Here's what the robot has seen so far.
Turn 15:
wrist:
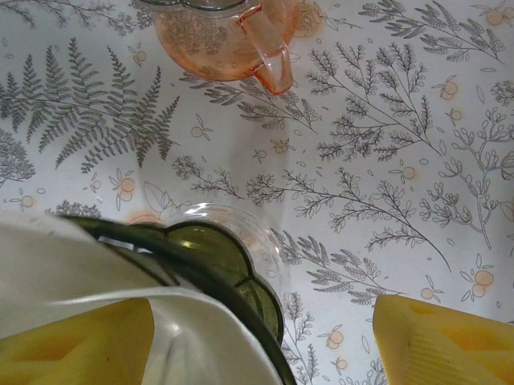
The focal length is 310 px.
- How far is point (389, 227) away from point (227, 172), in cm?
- 12.6 centimetres.
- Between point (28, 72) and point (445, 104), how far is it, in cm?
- 32.0 centimetres.
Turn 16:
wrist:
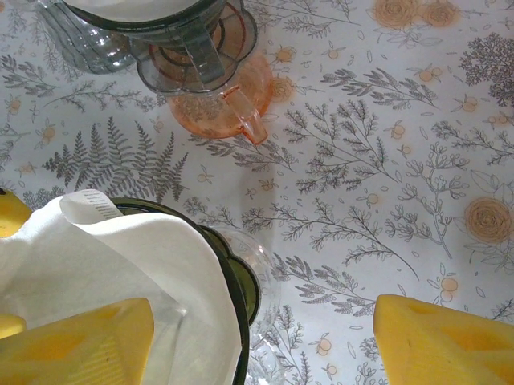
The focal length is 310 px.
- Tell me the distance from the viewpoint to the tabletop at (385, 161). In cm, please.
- 28.5 centimetres.
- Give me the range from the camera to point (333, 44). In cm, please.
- 31.2 centimetres.
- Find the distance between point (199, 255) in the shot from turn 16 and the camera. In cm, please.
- 11.5 centimetres.
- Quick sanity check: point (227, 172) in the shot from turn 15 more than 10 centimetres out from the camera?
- Yes.
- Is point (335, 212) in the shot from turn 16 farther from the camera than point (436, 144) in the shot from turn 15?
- Yes.
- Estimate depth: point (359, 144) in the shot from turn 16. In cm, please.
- 29.1 centimetres.
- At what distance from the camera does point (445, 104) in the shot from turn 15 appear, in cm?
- 22.8 centimetres.
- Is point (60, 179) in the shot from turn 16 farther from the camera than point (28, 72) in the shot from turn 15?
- Yes.
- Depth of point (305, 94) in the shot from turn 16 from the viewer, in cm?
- 30.6 centimetres.
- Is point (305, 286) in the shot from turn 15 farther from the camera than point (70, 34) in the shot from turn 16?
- No.
